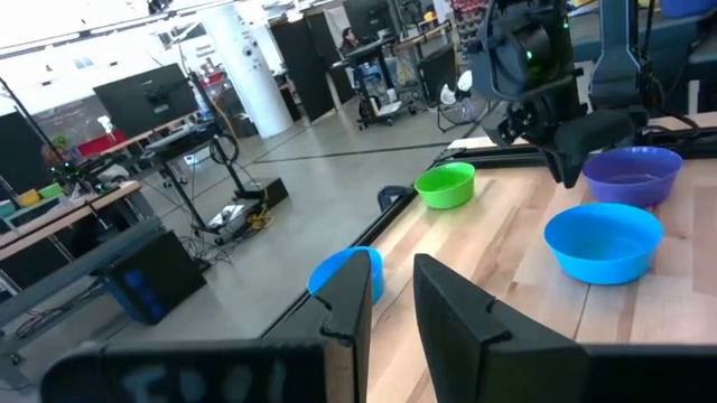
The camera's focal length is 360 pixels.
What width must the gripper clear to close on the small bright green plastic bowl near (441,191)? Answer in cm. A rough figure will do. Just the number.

10

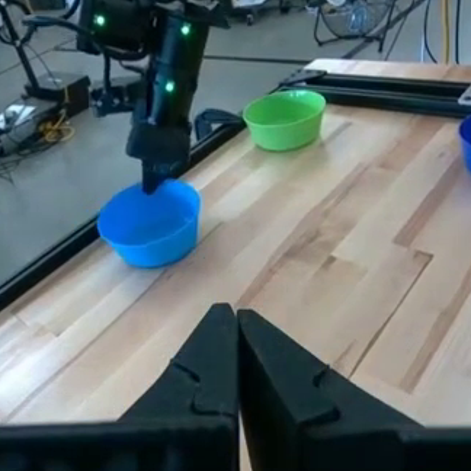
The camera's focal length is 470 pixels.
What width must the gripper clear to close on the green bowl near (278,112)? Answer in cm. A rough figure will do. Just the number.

11

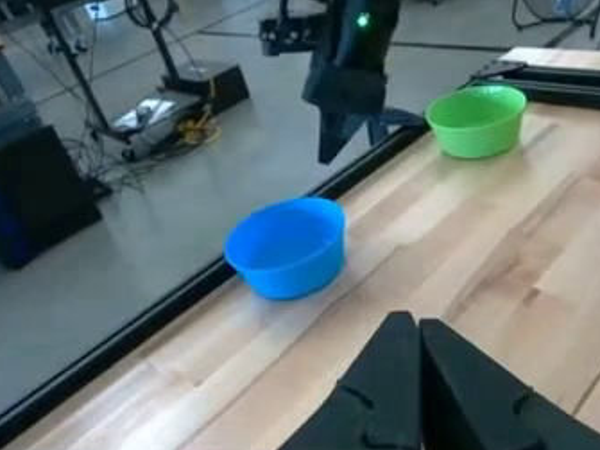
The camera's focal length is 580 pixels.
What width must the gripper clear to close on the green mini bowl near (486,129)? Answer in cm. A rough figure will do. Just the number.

11

